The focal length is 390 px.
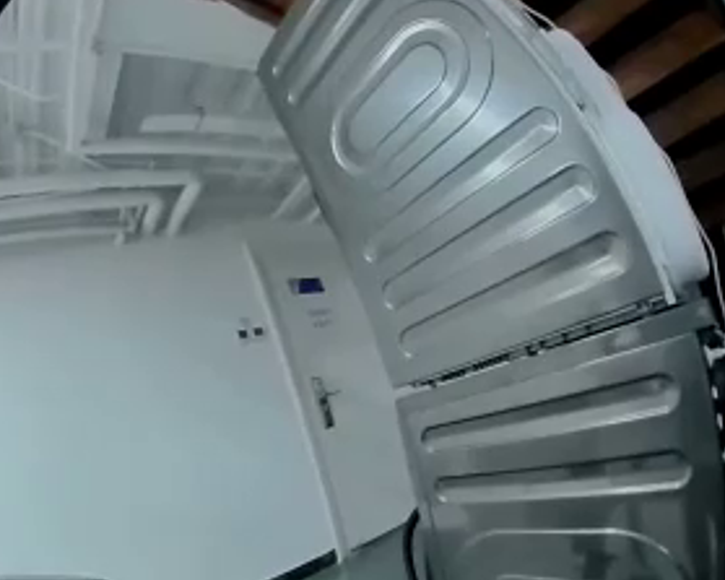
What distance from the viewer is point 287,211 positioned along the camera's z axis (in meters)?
2.915

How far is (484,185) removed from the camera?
0.653 metres

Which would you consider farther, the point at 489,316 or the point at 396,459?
the point at 396,459

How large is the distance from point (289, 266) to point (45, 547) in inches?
90.07

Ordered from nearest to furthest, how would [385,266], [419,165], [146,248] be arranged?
[419,165]
[385,266]
[146,248]

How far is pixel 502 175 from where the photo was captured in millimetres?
632

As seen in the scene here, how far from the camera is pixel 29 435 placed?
1247 mm

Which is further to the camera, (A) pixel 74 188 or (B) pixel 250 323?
(B) pixel 250 323

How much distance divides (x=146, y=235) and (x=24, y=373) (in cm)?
110.1

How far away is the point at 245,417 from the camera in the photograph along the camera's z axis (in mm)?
2051

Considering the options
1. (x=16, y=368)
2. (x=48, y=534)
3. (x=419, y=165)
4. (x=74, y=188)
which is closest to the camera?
(x=419, y=165)

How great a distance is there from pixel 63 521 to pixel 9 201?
161.0 centimetres

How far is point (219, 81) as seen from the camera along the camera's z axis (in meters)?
1.970

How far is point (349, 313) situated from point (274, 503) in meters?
1.458

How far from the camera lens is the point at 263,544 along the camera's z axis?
70.77 inches

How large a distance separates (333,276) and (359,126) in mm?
2238

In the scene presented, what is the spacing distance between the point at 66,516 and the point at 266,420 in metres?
1.231

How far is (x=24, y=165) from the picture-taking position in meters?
1.601

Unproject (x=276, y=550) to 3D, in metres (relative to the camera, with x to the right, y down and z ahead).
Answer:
(-0.379, 1.413, 1.836)

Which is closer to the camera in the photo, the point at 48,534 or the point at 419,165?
the point at 419,165

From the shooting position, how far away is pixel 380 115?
2.510ft

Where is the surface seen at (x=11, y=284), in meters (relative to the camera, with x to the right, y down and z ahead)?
(-1.709, -0.162, 1.502)

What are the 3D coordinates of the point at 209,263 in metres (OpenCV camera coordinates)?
(-0.907, -0.194, 2.354)
